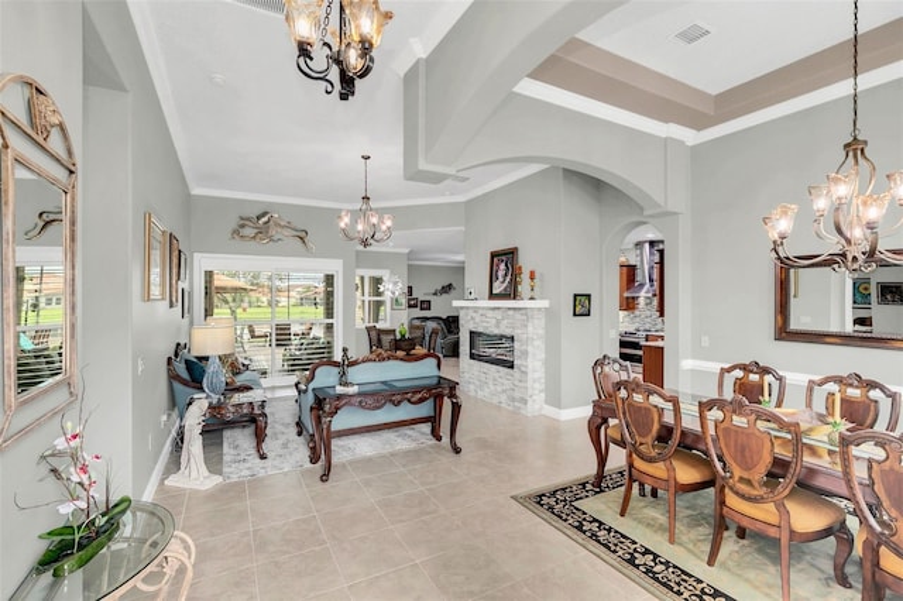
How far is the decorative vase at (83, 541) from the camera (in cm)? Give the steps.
Endpoints: (36, 572), (131, 499)
Real span ≈ 35.2 cm
Apparent span = sqrt((131 - 36)^2 + (572 - 499)^2) = 120 px
Focal length ≈ 430 px
Distance = focal length * real span / apparent span = 430 * 35.2 / 120 = 126.1 cm
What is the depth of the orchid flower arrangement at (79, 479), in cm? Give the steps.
Endpoints: (62, 423), (94, 516)
Real span ≈ 30.5 cm
Apparent span = sqrt((94 - 62)^2 + (516 - 423)^2) = 98 px
Distance = focal length * real span / apparent span = 430 * 30.5 / 98 = 133.8 cm
